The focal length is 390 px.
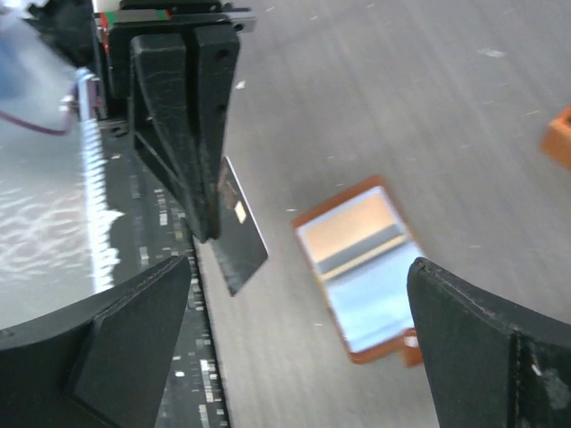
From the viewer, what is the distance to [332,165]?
1.383 feet

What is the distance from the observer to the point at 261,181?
443 millimetres

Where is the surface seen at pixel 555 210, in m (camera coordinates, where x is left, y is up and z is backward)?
(-0.240, 0.003, -0.334)

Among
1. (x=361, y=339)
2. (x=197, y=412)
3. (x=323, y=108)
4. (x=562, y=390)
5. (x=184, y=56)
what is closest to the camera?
(x=562, y=390)

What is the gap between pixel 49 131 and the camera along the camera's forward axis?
58.0 centimetres

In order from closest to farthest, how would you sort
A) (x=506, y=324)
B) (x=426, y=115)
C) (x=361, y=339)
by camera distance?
(x=506, y=324) < (x=361, y=339) < (x=426, y=115)

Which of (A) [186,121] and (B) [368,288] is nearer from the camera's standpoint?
(A) [186,121]

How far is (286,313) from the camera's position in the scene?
0.38 metres

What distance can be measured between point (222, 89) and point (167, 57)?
36 millimetres

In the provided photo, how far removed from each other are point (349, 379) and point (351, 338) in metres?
0.04

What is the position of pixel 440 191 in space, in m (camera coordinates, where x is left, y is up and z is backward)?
(-0.151, 0.021, -0.373)

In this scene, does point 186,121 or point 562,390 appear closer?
point 562,390

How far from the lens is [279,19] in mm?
519

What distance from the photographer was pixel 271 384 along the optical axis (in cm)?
36.5

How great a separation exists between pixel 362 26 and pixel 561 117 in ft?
0.83

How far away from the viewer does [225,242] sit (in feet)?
0.78

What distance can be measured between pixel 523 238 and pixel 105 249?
17.76 inches

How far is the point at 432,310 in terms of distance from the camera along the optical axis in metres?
0.12

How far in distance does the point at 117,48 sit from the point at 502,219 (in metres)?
0.33

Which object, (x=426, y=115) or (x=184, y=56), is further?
(x=426, y=115)

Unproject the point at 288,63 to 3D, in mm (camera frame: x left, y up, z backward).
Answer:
(-4, 187, -488)

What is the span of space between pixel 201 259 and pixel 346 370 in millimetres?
195

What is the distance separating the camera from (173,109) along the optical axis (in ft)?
0.67
